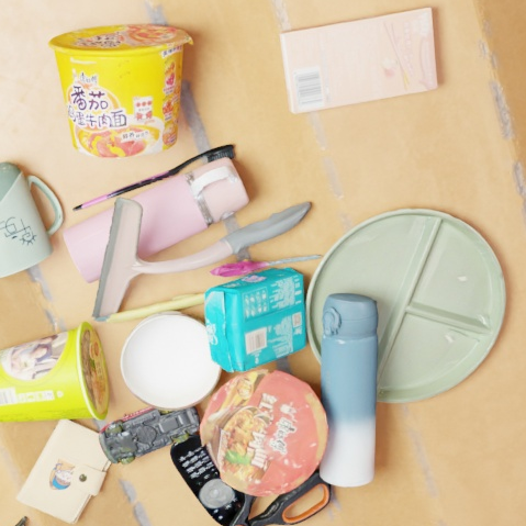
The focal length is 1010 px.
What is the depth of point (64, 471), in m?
1.186
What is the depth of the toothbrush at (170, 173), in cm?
110.2
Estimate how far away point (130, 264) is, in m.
1.057
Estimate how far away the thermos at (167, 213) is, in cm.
107.9
